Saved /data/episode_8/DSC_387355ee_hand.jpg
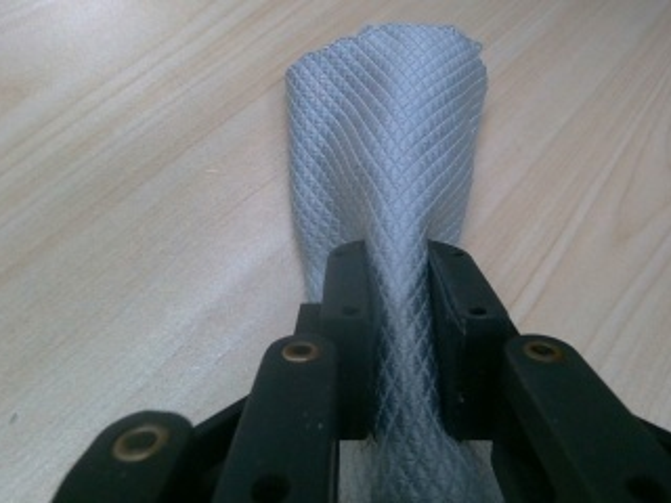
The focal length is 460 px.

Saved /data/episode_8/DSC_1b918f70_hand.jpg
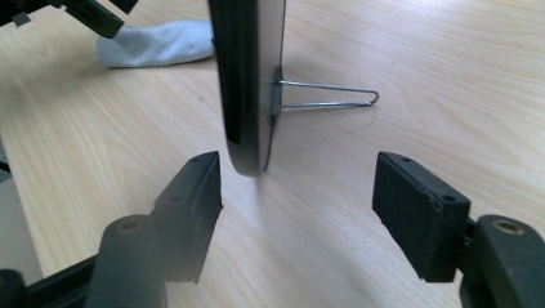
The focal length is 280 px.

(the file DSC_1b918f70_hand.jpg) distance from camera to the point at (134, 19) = 35.6cm
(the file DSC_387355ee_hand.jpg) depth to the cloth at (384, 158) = 9.5cm
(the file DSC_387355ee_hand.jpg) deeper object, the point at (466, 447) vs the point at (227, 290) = the point at (227, 290)
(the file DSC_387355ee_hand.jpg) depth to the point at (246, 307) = 12.5cm
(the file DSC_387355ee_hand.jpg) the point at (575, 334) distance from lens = 13.1cm
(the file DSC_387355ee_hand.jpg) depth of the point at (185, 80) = 15.1cm
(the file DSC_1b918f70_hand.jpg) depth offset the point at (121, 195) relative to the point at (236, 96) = 9.9cm
